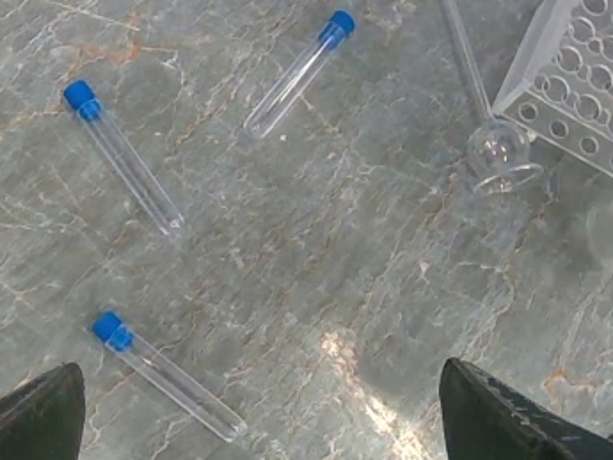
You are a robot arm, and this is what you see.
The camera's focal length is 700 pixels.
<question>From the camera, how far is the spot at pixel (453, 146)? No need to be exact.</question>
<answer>378 millimeters</answer>
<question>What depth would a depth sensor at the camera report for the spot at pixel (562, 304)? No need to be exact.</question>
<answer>366 millimeters</answer>
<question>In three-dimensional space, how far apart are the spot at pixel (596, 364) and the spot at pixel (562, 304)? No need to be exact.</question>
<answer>35 millimeters</answer>
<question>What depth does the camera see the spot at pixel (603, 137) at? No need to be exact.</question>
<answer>371 millimeters</answer>
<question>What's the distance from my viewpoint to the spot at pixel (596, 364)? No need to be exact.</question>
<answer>361 millimeters</answer>
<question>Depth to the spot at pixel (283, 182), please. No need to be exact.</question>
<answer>354 millimeters</answer>
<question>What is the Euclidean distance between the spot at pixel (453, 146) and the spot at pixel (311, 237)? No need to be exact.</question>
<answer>93 millimeters</answer>
